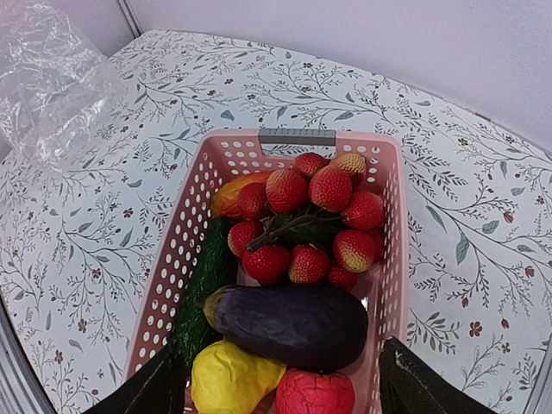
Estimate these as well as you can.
Knock the cucumber into the red pepper at (315,392): which way does the red pepper at (315,392) go on camera, right or left?
right
Tapping the pink basket at (185,250) on its right edge sends it which way, away from the centre or toward the centre of the image?
away from the centre
If a cursor that belongs on the red pepper at (315,392) sat on the yellow pepper at (228,379) instead, which way would it be off, right or left?
left
Would the cucumber need a longer hook than the red pepper at (315,392) to pull it in to the camera?
yes
Which direction, left or right, would you tug the pink basket at (185,250) to get it nearer the middle of the image?
right
